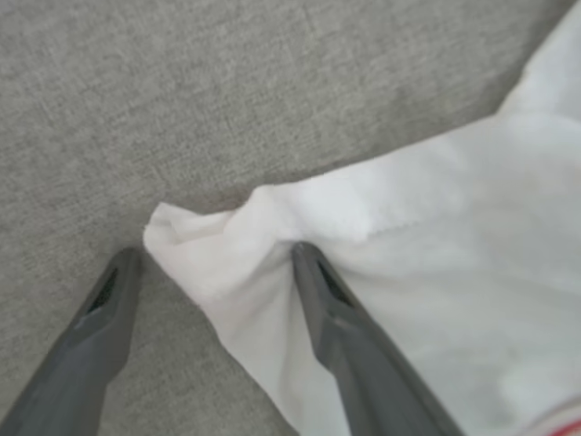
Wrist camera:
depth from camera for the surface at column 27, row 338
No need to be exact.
It's 83mm away.
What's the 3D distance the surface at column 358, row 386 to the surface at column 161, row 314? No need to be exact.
Roughly 49mm in a straight line.
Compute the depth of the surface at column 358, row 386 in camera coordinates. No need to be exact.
70mm from the camera.
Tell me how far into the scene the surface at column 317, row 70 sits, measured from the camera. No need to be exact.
Looks like 94mm.
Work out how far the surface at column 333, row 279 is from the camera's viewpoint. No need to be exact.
That's 88mm.
